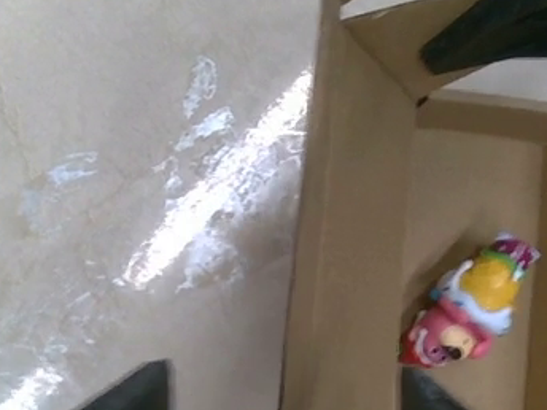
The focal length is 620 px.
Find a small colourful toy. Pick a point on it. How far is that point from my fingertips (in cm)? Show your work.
Where the fingertips would meet: pixel (282, 376), depth ≈ 14.8 cm
Small colourful toy: pixel (468, 315), depth ≈ 28.7 cm
Ahead = object depth − fingertip depth = 28.7 − 14.8 = 13.9 cm
Right of the fingertips ≈ 7.8 cm
Down from the fingertips ≈ -0.5 cm
Distance = √(ahead² + right² + down²) = √(13.9² + 7.8² + (-0.5)²) = 15.9 cm
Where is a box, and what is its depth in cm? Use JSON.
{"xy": [439, 174], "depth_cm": 33.1}
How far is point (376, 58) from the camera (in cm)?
20.2
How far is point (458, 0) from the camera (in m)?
0.18
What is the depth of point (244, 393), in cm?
30.3
